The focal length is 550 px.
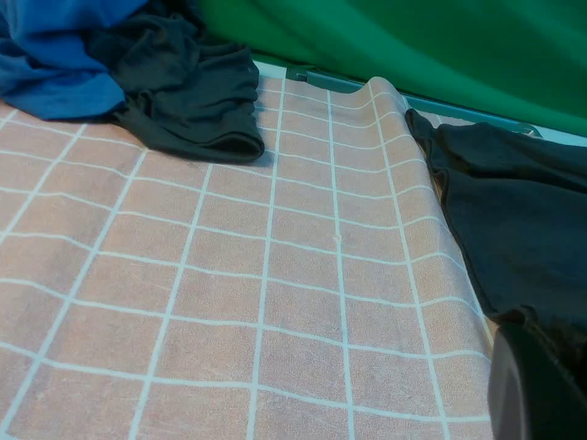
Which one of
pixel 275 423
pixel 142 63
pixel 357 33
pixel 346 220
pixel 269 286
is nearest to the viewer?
pixel 275 423

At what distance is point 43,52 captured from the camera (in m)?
0.408

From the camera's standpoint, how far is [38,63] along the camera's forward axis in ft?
1.349

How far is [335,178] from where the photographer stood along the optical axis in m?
0.442

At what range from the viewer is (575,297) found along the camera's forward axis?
37.1cm

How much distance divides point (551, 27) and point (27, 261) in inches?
22.28

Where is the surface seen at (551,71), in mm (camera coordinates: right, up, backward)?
(296, 170, -622)

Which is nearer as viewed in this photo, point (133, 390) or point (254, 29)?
point (133, 390)

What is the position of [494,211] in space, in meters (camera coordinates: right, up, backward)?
(0.165, 0.007, -0.444)

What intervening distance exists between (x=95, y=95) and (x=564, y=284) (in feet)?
1.210

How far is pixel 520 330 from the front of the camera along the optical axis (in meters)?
0.106

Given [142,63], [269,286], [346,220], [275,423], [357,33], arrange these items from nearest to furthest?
[275,423]
[269,286]
[346,220]
[142,63]
[357,33]

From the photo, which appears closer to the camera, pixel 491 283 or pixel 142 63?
pixel 491 283

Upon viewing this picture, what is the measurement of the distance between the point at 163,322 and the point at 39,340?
0.056 metres

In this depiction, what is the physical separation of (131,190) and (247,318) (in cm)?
13.0

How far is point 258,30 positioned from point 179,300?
384mm

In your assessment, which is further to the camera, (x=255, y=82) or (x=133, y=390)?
(x=255, y=82)

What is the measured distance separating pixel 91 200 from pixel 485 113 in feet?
1.533

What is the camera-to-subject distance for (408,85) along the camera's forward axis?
62.1 cm

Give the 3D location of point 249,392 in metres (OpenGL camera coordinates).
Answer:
(-0.020, -0.081, -0.260)

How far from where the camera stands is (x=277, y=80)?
1.899 feet

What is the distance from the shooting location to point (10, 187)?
0.346 meters

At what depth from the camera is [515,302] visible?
359 millimetres
